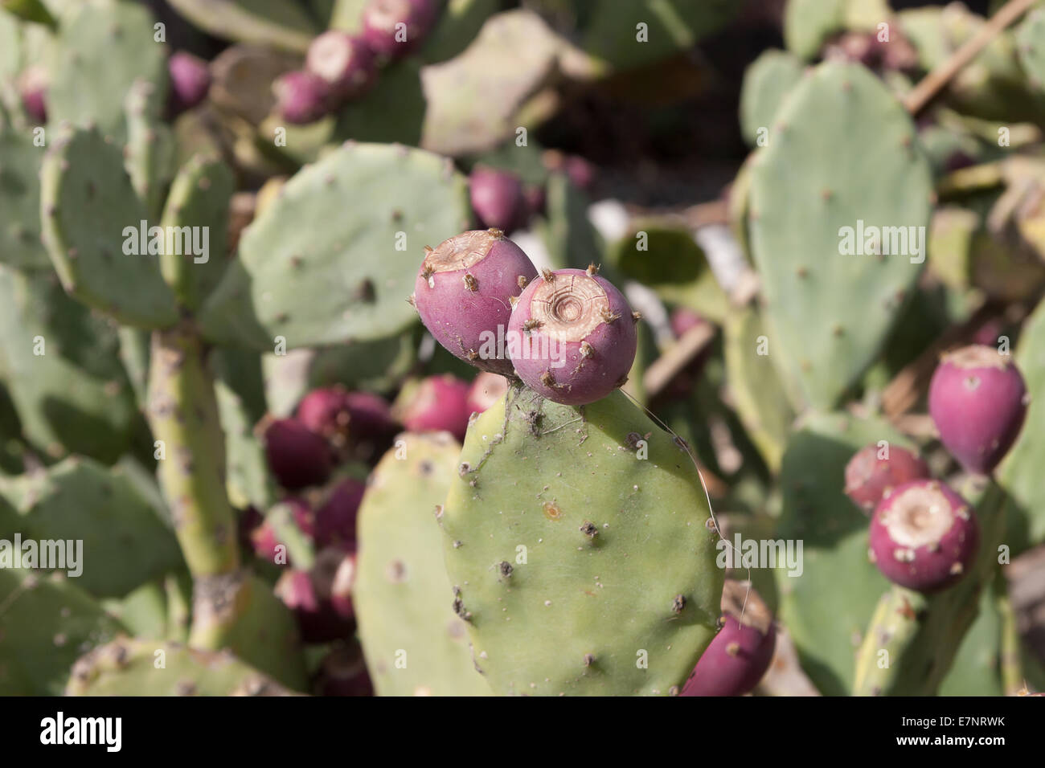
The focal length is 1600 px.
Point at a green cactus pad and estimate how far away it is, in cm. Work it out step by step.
Location: (821, 218)
Opposite edges: (821, 406), (850, 65)
Size in pixels = √((850 − 821)² + (406 − 65)²) = 342 px
True size ≈ 19.8 cm
Depth = focal length × true size / size in pixels = 1600 × 19.8 / 342 = 92.6 cm
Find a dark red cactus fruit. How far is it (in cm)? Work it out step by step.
Location: (473, 295)
Opposite edges: (470, 362), (474, 230)
Size in pixels = √((474 − 470)² + (362 − 230)²) = 132 px
True size ≈ 5.0 cm
Depth = focal length × true size / size in pixels = 1600 × 5.0 / 132 = 60.6 cm
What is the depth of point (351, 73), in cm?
105.9
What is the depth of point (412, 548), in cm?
79.0
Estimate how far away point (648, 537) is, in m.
0.639
